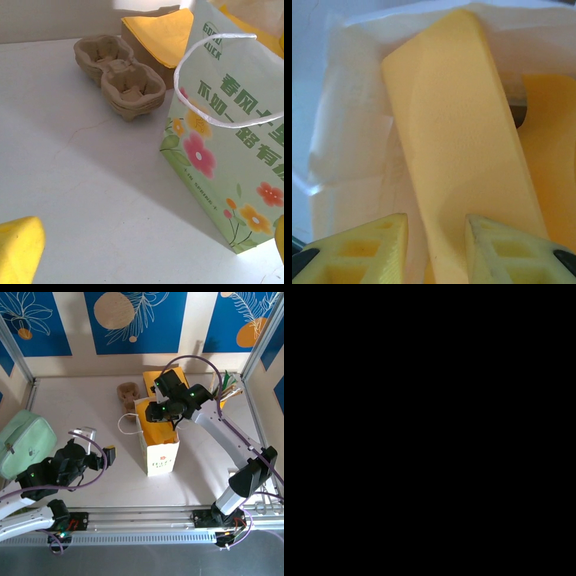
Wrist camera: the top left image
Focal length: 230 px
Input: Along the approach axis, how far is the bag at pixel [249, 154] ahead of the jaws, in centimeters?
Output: about 13.7 centimeters
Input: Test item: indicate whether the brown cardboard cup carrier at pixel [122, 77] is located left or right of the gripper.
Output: left
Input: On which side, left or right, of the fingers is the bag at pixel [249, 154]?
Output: right
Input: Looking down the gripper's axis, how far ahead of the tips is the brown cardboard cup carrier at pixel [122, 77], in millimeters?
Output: about 380 millimeters
